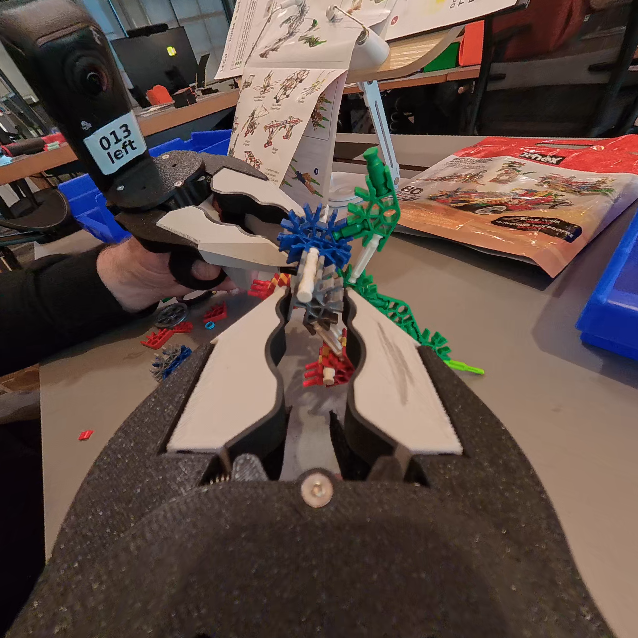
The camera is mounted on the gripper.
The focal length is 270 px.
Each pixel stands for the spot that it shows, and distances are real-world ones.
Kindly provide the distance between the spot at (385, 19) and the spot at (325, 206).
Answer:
16.5 centimeters
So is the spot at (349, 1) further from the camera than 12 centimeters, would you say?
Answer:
yep
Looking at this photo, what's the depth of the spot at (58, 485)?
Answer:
19.3 centimeters
